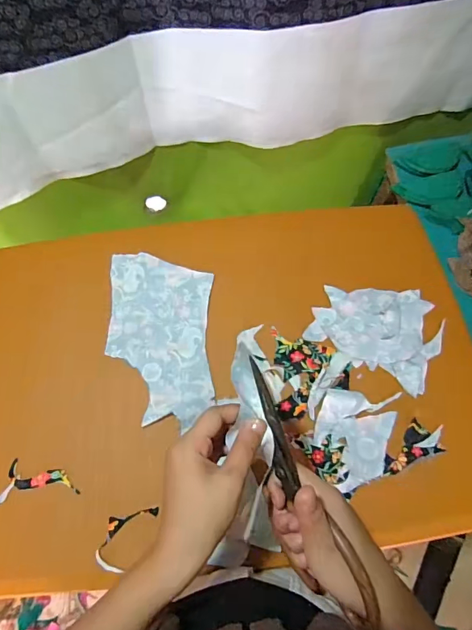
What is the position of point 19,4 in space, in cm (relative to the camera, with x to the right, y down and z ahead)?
(-27.5, -39.4, 51.0)

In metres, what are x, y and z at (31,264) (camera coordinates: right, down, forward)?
(-0.348, -0.086, 0.689)

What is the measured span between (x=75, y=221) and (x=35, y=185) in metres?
0.19

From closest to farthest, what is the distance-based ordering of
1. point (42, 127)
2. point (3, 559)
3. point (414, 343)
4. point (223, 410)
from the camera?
1. point (223, 410)
2. point (3, 559)
3. point (414, 343)
4. point (42, 127)

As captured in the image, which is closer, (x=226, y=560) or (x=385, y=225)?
(x=226, y=560)

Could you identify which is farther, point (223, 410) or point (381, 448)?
point (381, 448)

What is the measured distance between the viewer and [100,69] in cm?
63.9

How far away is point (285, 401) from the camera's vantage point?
1.812ft

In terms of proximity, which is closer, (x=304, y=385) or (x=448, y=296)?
(x=304, y=385)

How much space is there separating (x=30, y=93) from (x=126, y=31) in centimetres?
17.8

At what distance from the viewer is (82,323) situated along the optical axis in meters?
0.70

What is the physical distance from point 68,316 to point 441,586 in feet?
3.58

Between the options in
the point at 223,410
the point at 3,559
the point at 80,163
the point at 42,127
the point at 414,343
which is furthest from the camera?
the point at 80,163

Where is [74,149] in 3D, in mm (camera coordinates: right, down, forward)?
(-298, -305, 748)

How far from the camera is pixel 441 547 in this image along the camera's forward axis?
1.06 meters

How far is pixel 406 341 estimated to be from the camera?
0.59m

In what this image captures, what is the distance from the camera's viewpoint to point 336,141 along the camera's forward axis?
921mm

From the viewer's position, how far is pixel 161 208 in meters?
1.00

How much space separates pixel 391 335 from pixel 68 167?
2.113 feet

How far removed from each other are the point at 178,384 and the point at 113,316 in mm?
141

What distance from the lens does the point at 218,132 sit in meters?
0.79

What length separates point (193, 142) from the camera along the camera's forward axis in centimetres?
82.1

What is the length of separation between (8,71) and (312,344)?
590mm
